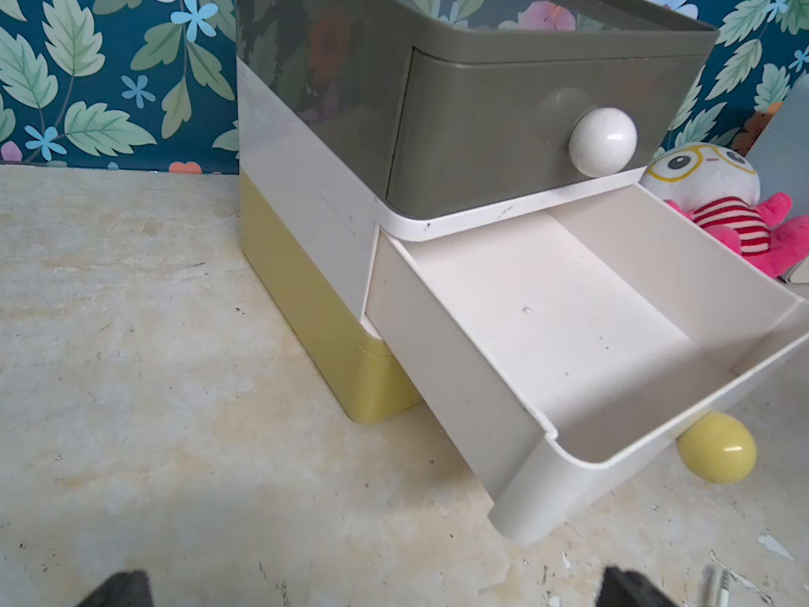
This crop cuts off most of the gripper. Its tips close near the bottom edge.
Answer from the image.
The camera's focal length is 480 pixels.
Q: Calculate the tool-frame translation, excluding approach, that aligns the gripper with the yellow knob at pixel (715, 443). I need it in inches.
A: Right by 5.3 inches; down by 1.6 inches.
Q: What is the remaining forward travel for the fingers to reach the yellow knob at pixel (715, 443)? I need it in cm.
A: 8.9 centimeters.
